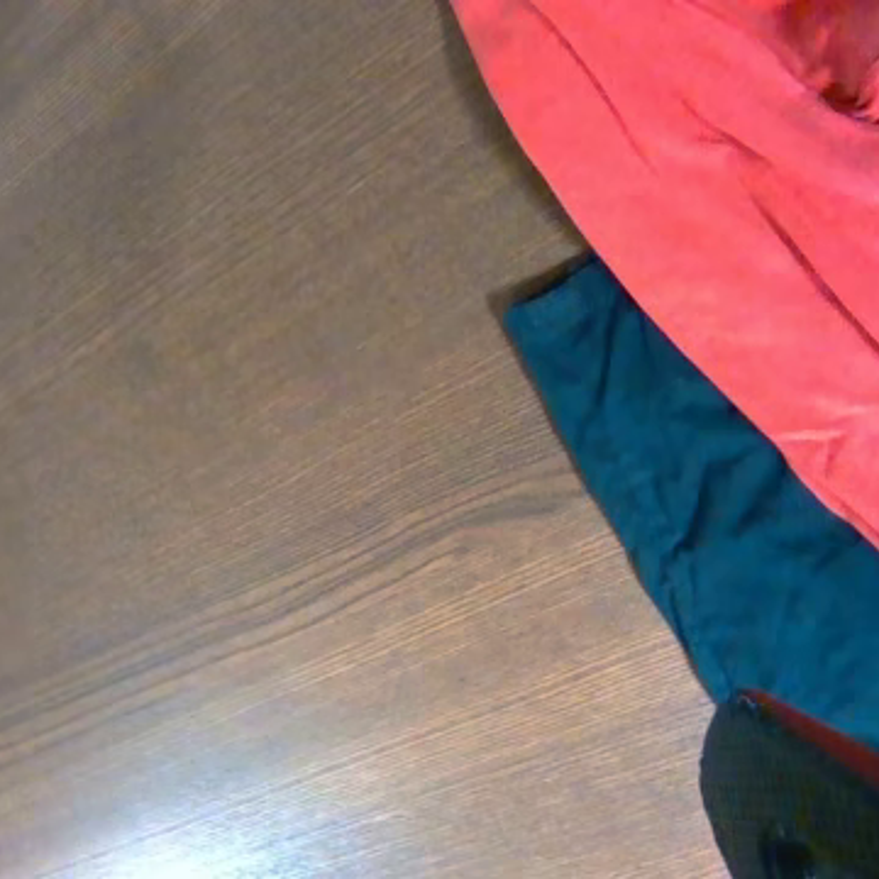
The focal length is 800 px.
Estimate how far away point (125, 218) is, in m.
0.393
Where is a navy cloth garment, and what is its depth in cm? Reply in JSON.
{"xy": [804, 623], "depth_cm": 30.6}
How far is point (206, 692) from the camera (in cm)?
41.4
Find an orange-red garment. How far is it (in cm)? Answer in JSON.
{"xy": [831, 167], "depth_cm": 26.4}
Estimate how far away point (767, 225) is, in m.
0.282
